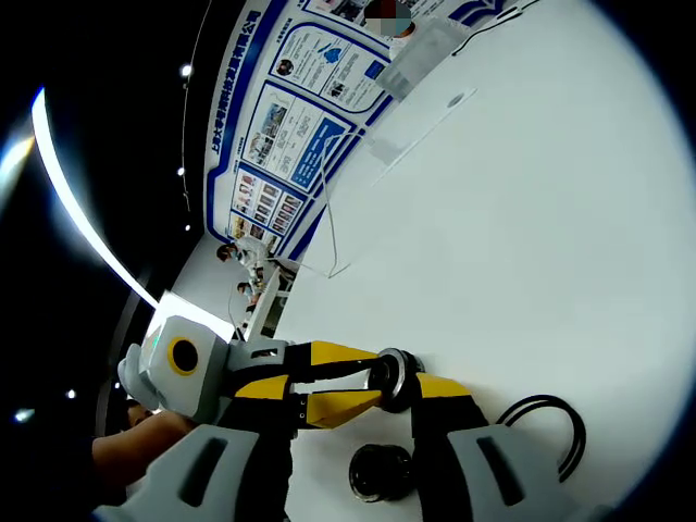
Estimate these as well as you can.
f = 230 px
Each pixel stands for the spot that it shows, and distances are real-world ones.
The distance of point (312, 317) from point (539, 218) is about thirty-seven centimetres.
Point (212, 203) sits three hundred twenty-six centimetres from the camera.
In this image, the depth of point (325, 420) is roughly twelve centimetres.
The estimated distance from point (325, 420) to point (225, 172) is three hundred forty-one centimetres.
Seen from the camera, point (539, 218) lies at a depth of ten centimetres.
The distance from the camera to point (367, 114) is one hundred seventy-nine centimetres.
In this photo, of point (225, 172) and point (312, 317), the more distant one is point (225, 172).
